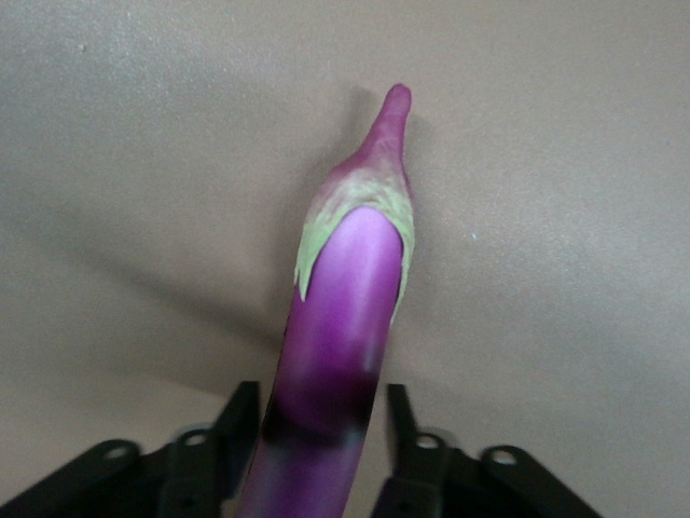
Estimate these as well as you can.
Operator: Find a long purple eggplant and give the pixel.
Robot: (345, 291)
